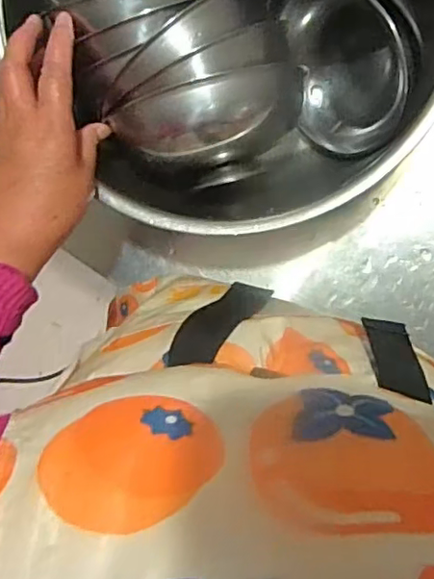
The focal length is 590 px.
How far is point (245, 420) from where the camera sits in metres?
0.235

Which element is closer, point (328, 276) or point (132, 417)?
point (132, 417)

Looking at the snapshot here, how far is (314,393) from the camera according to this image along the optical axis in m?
0.247

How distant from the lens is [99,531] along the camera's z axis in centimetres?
20.2

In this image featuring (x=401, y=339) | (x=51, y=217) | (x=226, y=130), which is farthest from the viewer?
(x=226, y=130)

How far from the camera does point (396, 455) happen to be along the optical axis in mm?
220

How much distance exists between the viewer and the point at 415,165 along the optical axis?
519 millimetres

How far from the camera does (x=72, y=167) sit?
41.8 cm

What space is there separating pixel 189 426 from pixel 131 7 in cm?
33.8

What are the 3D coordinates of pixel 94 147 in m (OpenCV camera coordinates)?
(-0.094, -0.111, 0.453)

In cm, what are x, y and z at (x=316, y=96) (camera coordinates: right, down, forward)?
(9.1, -17.6, 51.2)

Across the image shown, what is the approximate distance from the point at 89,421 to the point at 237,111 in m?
0.282

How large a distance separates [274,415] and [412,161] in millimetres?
363

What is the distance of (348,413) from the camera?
0.239 meters

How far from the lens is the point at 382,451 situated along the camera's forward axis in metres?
0.223

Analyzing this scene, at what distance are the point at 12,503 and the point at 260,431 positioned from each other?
0.088 metres

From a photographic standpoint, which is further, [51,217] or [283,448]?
[51,217]

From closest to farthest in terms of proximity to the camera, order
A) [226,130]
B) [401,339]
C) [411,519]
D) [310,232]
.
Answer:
[411,519]
[401,339]
[226,130]
[310,232]

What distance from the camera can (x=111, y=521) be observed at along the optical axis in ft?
0.670

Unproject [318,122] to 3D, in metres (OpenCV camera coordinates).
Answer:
(0.092, -0.152, 0.513)

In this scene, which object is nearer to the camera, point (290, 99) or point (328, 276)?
point (290, 99)

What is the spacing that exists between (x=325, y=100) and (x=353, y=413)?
357mm

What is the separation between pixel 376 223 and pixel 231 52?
0.216 metres
